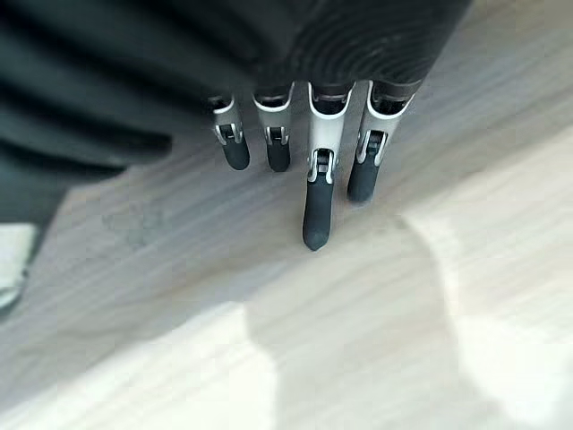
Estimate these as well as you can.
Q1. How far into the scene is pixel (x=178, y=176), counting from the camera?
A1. roughly 0.171 meters

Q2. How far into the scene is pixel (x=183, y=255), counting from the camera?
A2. roughly 0.157 meters

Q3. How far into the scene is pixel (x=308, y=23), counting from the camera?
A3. roughly 0.055 meters

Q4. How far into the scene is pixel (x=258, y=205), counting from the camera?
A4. roughly 0.157 meters

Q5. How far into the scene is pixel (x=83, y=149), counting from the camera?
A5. roughly 0.065 meters

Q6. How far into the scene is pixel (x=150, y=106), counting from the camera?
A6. roughly 0.062 meters

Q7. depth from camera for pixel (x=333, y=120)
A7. roughly 0.110 meters

